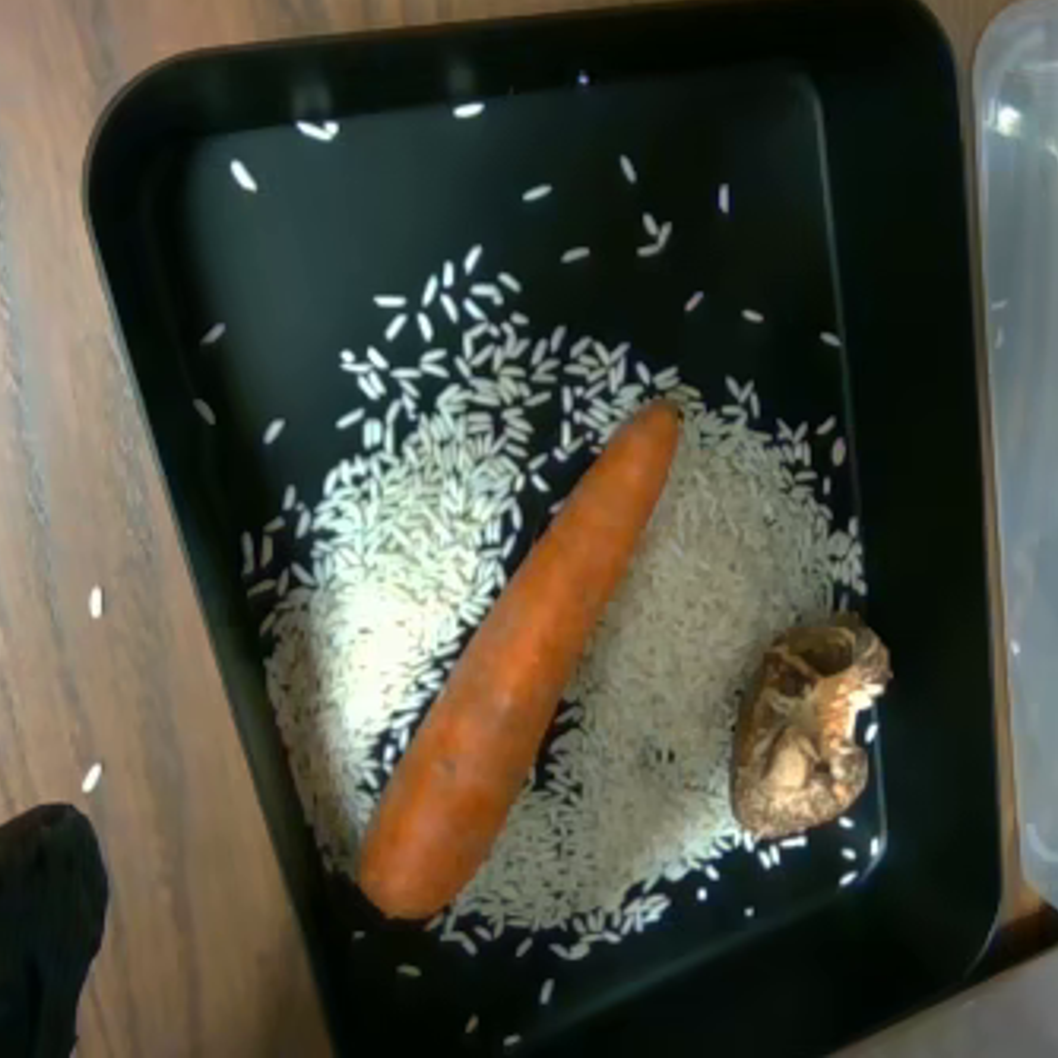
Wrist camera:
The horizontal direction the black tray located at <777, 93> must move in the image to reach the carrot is left.
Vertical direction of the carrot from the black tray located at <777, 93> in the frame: down
